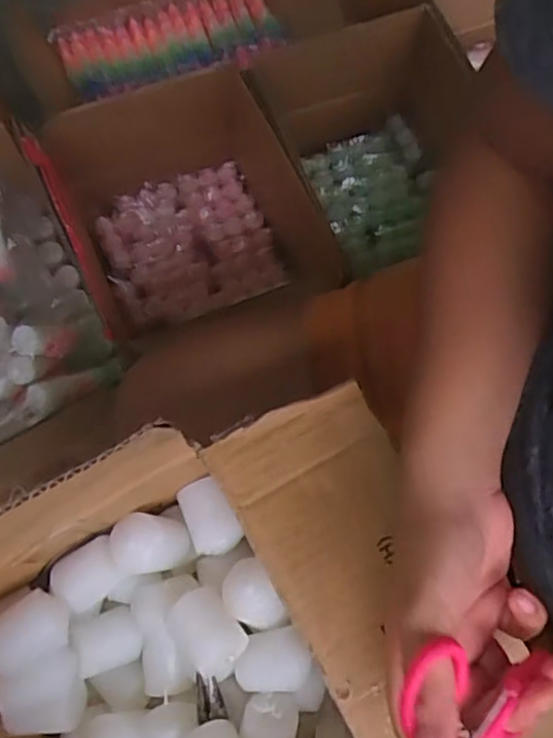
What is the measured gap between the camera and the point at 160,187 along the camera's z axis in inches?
36.84

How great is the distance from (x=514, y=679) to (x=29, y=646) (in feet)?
0.918

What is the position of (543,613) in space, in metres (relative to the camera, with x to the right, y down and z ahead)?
(0.122, 0.112, 0.286)

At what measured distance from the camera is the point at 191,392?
477mm

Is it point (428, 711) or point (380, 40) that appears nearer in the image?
point (428, 711)

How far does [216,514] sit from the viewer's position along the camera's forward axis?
41.6 centimetres

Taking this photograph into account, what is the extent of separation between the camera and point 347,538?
35.3cm

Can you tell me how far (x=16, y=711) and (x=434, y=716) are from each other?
0.930 ft

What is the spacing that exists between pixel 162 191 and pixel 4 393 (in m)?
0.363

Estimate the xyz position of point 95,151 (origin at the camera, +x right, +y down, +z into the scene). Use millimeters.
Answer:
(-246, -295, 879)

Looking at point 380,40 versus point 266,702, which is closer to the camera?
point 266,702

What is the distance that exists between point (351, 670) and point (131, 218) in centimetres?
74.0

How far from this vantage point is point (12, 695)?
1.270 feet

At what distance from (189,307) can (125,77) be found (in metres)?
0.356

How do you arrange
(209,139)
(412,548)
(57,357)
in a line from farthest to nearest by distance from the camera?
(209,139) → (57,357) → (412,548)

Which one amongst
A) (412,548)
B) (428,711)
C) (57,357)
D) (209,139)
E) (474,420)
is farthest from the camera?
(209,139)

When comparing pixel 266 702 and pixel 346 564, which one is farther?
pixel 266 702

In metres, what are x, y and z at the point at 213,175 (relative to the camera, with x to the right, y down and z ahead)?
(-0.093, -0.287, 0.951)

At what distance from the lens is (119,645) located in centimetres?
43.0

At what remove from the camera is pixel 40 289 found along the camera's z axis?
0.886 m

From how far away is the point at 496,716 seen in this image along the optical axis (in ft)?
0.882

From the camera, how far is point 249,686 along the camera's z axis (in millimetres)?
399
